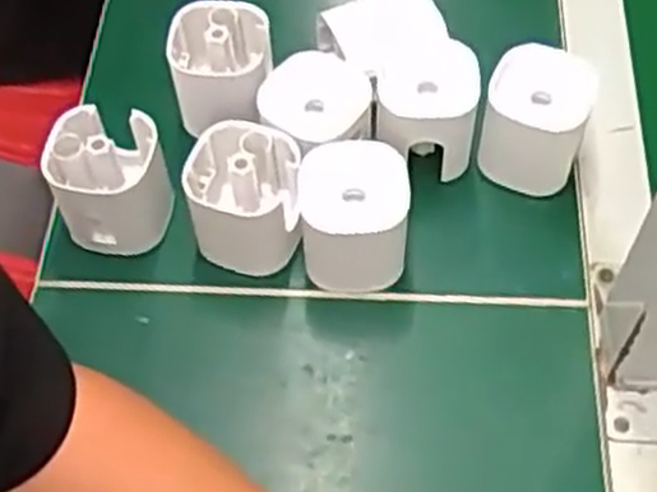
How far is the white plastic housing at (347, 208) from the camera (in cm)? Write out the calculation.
Edges: (354, 140), (354, 295)
True size ~ 8.0 cm
Apparent size = 295 - 140 = 155 px
Focal length ~ 990 px
Depth = focal length * true size / apparent size = 990 * 8.0 / 155 = 51.1 cm
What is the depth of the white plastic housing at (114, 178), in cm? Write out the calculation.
Edges: (95, 106), (95, 254)
True size ~ 7.8 cm
Apparent size = 254 - 106 = 148 px
Depth = focal length * true size / apparent size = 990 * 7.8 / 148 = 52.2 cm
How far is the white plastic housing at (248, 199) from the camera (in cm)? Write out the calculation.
Edges: (242, 121), (242, 276)
True size ~ 8.0 cm
Apparent size = 276 - 121 = 155 px
Depth = focal length * true size / apparent size = 990 * 8.0 / 155 = 51.1 cm
